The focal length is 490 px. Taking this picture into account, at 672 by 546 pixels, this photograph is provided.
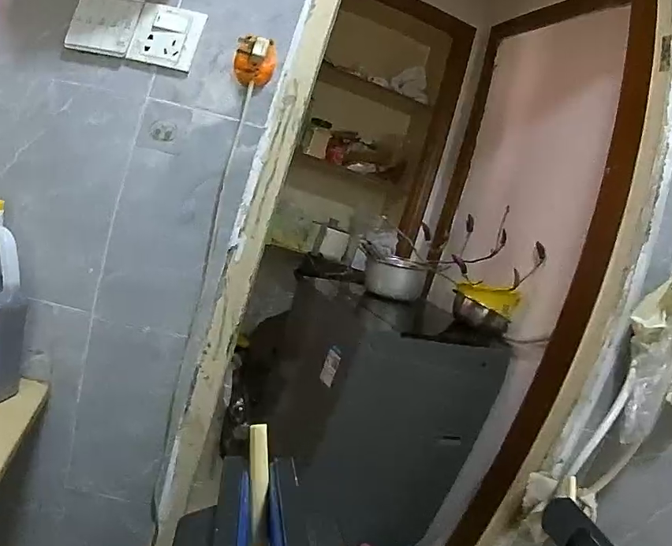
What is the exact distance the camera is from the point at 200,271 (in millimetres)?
629

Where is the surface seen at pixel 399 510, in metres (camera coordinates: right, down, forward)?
(0.202, 0.672, 1.274)

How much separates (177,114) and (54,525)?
67.8 centimetres

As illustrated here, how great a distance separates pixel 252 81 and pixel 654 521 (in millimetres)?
1008

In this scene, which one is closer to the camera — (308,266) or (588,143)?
(588,143)

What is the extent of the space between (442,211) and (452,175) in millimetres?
153

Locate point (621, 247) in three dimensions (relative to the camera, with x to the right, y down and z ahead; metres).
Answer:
(0.582, -0.073, 0.864)

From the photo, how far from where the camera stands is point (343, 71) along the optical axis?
190.0cm

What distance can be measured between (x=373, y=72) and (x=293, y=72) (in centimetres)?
151.1

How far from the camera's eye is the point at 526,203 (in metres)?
1.463

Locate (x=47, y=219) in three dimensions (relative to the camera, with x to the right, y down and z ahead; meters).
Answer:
(-0.367, -0.081, 0.549)

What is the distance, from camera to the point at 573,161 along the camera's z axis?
50.53 inches

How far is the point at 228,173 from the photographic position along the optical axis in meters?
0.614

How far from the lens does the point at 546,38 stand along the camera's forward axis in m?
1.484

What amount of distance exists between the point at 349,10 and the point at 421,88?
0.459 m

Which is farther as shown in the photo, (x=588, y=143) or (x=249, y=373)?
(x=249, y=373)

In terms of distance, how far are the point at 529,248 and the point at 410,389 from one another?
58.4cm

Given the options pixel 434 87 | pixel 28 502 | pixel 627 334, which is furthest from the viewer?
pixel 434 87

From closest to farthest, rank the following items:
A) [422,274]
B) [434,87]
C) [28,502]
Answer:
1. [28,502]
2. [422,274]
3. [434,87]

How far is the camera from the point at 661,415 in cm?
77.7

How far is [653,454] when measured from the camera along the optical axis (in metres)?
0.762

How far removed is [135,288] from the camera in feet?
1.982

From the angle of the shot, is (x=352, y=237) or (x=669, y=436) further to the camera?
(x=352, y=237)
